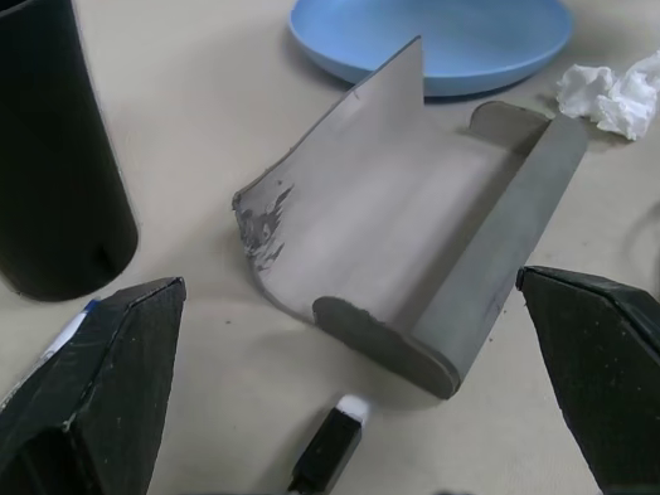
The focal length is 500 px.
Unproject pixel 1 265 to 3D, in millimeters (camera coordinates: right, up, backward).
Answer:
(-112, -6, -162)

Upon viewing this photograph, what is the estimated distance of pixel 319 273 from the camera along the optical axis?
188 mm

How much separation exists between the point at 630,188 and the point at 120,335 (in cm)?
23.5

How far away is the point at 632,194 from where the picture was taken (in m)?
0.227

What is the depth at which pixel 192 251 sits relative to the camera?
0.204 m

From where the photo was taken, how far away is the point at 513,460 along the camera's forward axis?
144 mm

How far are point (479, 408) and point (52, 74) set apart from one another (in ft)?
0.519

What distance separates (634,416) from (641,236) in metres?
0.163

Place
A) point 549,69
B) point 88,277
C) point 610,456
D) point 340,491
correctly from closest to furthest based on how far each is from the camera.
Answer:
point 610,456, point 340,491, point 88,277, point 549,69

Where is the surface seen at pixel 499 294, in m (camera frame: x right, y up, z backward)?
(0.053, -0.015, -0.157)

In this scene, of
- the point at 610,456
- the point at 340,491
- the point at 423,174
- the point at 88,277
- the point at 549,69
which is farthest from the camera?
the point at 549,69

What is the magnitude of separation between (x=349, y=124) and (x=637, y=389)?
0.140m

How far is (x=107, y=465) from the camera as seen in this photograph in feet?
0.207

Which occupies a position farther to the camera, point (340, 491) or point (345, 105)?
point (345, 105)

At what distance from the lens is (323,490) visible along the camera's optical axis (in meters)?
0.126

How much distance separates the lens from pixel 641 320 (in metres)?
0.074

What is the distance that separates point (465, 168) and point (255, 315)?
124 mm

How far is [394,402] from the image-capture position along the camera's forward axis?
0.153 m

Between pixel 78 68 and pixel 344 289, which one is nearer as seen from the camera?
pixel 78 68

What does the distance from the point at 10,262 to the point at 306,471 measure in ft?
0.390

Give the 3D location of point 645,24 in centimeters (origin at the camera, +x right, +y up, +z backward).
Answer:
(22.5, 16.0, -35.6)

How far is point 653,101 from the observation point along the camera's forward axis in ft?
0.813

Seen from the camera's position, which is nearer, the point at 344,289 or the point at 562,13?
the point at 344,289
